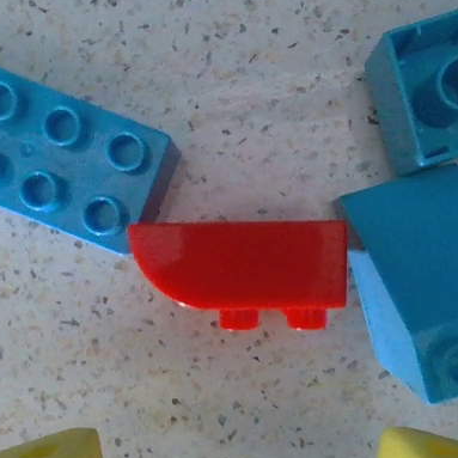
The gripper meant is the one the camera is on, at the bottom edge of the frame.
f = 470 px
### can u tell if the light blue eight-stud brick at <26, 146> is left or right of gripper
Left

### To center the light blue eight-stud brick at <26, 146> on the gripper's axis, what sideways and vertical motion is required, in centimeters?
Left 5.1cm, then up 5.1cm

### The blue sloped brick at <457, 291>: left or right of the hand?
Right

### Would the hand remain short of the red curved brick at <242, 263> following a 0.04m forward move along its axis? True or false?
False

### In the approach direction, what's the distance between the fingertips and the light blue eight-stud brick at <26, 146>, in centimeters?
4.6cm

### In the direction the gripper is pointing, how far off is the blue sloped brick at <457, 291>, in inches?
0.6in

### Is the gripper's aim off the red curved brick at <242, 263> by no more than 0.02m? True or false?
False

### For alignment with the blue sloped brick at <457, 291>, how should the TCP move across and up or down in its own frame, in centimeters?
Right 4.4cm, then up 2.8cm

